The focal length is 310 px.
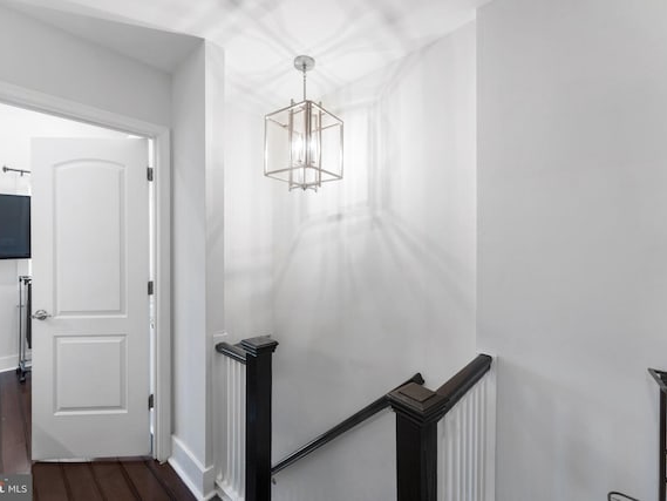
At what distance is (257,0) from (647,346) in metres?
2.25

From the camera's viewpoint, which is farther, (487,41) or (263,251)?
(263,251)

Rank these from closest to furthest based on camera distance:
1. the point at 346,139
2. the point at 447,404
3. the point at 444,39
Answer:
the point at 447,404, the point at 444,39, the point at 346,139

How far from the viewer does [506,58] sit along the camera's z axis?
1.54 m

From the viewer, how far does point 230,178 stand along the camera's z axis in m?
2.52

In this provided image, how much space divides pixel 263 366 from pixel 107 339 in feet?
4.30

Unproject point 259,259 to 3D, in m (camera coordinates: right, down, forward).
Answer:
(-0.65, 0.08, 2.72)

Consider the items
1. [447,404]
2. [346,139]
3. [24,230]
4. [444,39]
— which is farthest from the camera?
[24,230]

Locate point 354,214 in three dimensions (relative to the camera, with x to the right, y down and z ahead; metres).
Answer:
(0.15, -0.26, 2.28)

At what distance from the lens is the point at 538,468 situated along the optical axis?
141 cm

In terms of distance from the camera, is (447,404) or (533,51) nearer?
(447,404)

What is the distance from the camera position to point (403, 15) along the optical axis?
1.66m

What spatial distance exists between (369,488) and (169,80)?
317cm

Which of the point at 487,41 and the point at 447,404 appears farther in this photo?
the point at 487,41

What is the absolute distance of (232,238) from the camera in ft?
8.34

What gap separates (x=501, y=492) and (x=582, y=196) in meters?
1.40

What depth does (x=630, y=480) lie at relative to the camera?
1.22 meters

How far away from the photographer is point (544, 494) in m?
1.39

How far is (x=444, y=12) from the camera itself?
1.65 m

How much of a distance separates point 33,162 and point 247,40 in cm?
167

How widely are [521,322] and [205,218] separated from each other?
1.74 metres

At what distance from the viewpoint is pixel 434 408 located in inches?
36.6

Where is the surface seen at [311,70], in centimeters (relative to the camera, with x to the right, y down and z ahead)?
(-16, -124, 215)
